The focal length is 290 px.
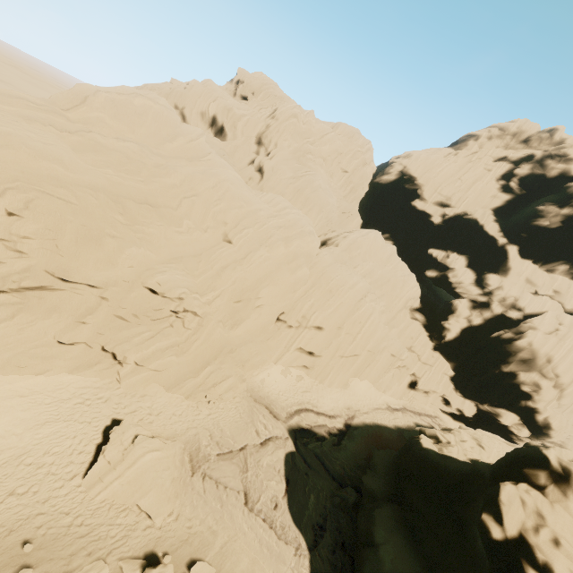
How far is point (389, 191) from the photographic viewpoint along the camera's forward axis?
47438 mm

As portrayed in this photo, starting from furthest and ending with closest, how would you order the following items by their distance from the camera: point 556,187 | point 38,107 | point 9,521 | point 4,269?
point 556,187 → point 38,107 → point 4,269 → point 9,521

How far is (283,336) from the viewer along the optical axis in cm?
2709

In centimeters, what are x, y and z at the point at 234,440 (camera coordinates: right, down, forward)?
(-335, 983, 1834)

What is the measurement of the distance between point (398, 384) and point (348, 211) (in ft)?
85.5

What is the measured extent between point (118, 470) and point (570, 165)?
5655 centimetres

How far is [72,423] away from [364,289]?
24676mm

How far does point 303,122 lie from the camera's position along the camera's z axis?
41.1 meters

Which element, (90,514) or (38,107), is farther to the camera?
(38,107)

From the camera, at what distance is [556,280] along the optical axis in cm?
3272

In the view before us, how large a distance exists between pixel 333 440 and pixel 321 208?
83.6 feet

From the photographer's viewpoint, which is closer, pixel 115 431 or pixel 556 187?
pixel 115 431

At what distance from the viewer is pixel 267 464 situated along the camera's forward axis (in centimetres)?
1797

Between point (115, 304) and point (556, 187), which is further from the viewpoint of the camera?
point (556, 187)

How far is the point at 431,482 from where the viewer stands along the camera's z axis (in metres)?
17.1

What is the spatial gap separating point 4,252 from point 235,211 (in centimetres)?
1471

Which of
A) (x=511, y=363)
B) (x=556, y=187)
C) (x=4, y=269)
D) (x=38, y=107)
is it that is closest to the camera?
(x=4, y=269)

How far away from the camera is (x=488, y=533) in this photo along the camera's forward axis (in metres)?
11.1

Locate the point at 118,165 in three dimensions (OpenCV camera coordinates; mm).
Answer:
(-11270, -8145, 19234)

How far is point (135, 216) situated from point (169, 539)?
57.6 feet

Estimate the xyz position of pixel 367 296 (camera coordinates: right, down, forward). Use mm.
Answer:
(8369, 1064, 29594)

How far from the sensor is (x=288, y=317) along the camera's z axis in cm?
2689

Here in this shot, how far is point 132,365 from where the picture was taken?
1825 cm
